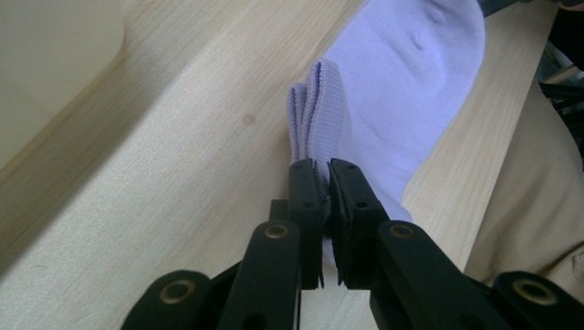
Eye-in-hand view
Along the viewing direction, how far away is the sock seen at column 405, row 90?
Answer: 178 mm
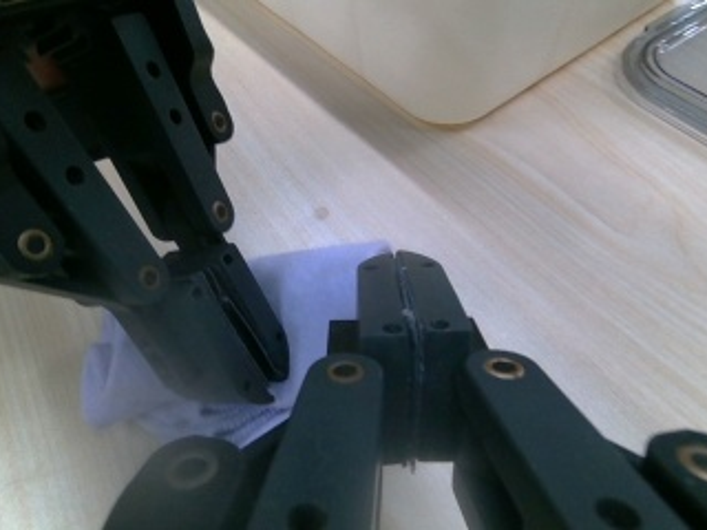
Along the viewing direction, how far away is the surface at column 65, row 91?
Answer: 93 mm
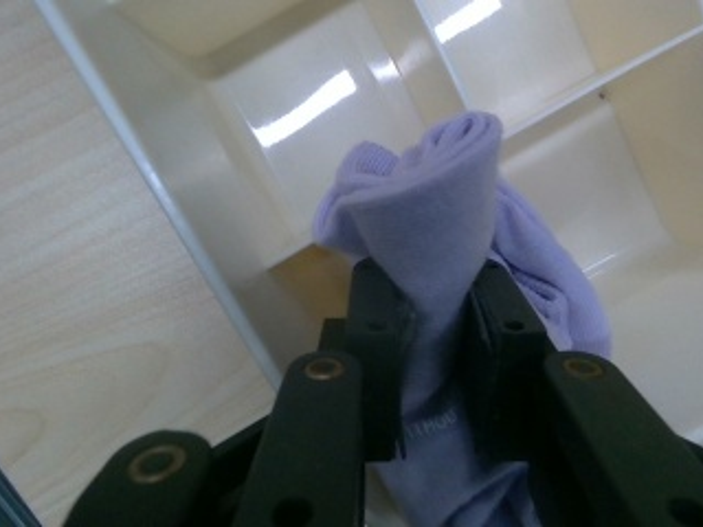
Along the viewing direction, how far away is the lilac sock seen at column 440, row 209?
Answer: 84 mm
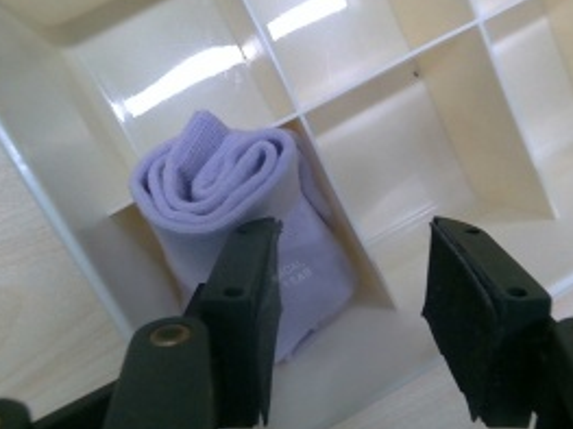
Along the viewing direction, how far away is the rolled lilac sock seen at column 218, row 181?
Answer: 105 mm
